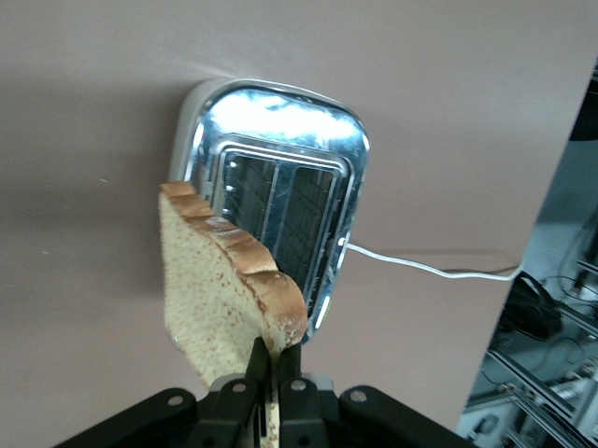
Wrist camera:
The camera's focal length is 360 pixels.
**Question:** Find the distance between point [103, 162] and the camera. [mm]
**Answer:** 404 mm.

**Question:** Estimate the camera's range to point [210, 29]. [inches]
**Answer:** 15.5 in.

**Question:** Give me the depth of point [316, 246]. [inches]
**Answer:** 13.4 in.

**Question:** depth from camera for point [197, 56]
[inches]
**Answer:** 15.7 in.

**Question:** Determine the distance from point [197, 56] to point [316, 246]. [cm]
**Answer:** 25.2 cm.

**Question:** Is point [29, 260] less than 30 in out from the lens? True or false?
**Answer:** True.

